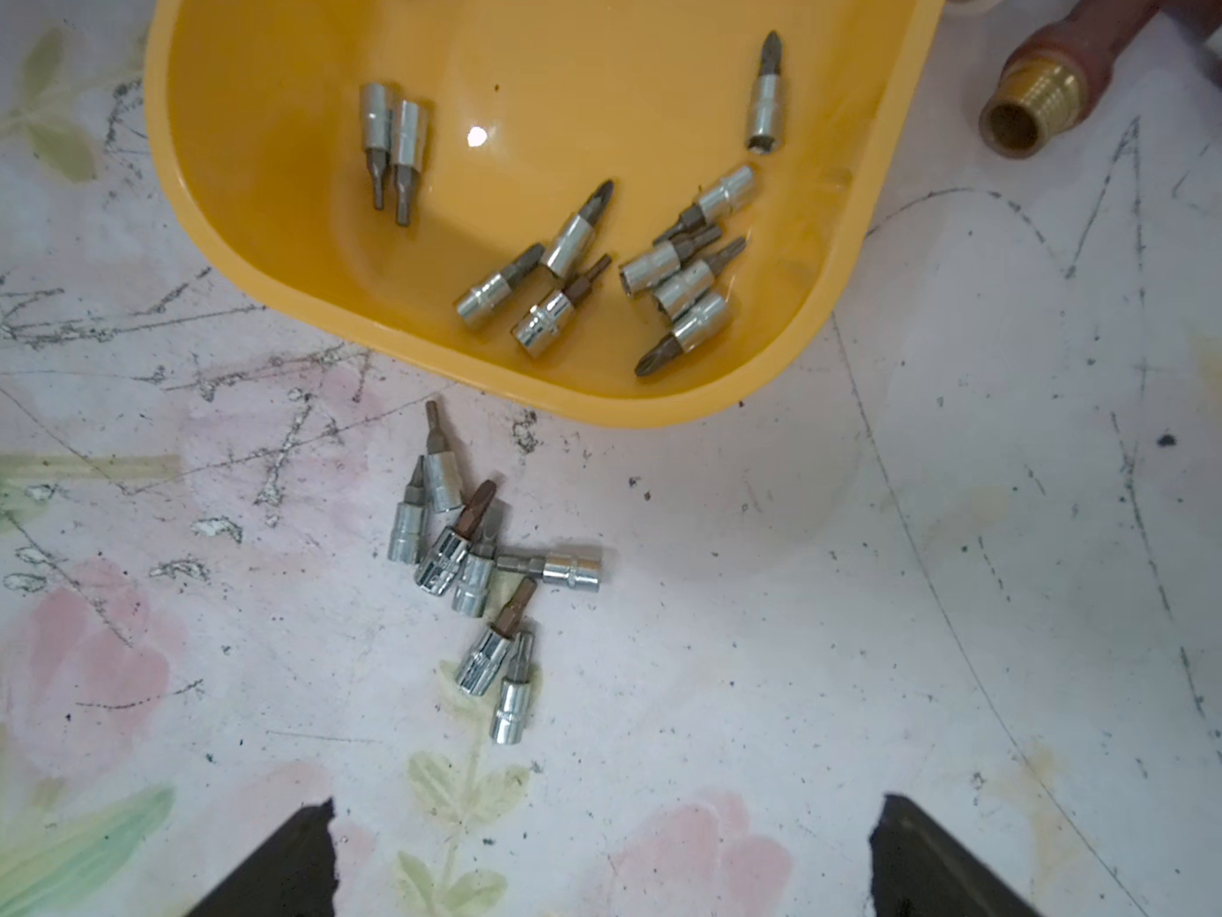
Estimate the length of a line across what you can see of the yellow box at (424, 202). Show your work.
Real size ≈ 15.4 cm
Edges: (172, 202), (873, 202)
Apparent size = 873 − 172 = 701 px
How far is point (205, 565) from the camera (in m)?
0.20
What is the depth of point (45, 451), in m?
0.21
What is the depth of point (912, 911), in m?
0.08
